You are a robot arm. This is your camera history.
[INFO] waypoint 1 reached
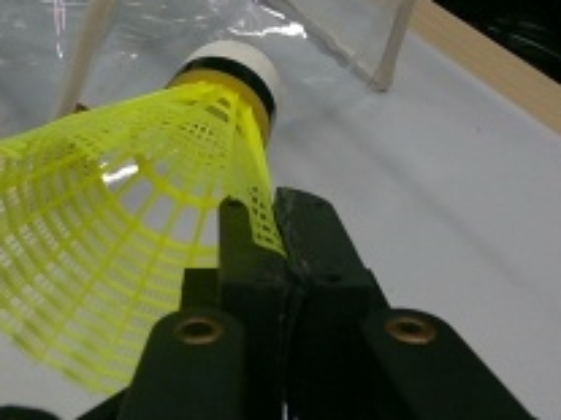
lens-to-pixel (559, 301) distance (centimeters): 30.6
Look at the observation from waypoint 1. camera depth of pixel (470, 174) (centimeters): 35.7
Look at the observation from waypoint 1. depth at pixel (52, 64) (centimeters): 34.1
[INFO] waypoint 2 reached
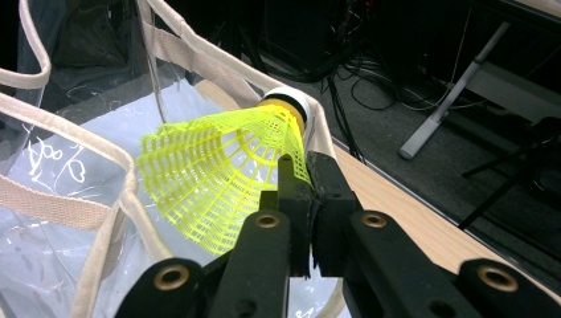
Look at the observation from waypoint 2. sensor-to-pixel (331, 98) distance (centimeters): 157.9
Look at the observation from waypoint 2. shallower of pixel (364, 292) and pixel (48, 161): pixel (364, 292)
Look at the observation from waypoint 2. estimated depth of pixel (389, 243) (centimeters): 6.3
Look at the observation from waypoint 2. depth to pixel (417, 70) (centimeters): 184.2
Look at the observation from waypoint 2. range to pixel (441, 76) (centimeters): 172.0
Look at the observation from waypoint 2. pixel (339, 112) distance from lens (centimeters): 150.3
